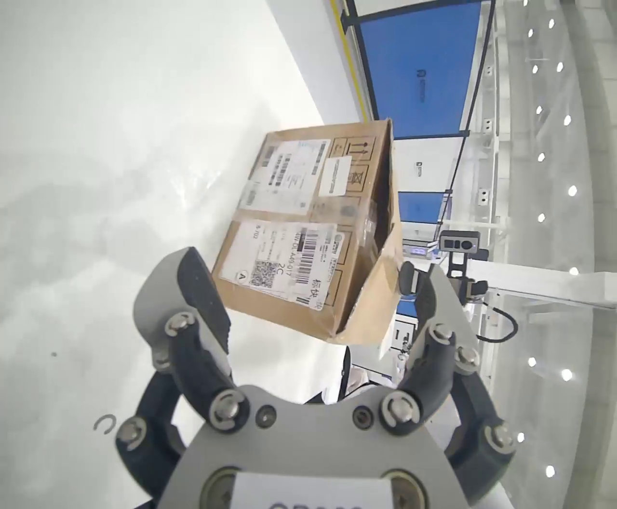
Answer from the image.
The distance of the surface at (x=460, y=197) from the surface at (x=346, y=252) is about 229.1 inches.
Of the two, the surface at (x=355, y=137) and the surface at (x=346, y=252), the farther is the surface at (x=355, y=137).
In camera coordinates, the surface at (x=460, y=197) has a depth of 194.6 inches.
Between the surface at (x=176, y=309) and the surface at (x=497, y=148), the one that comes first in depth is the surface at (x=176, y=309).
